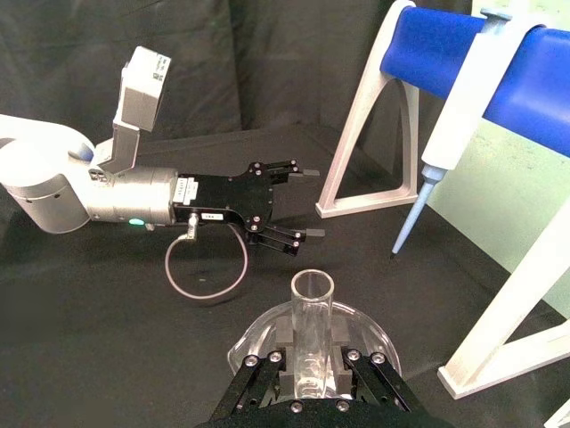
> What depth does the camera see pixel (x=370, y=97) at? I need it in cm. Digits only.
42.9
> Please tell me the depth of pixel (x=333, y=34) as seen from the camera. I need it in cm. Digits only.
70.7
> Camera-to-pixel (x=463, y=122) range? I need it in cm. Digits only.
27.5
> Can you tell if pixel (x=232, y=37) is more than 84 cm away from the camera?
No
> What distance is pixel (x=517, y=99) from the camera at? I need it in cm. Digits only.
25.6
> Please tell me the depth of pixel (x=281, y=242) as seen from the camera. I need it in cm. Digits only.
33.9
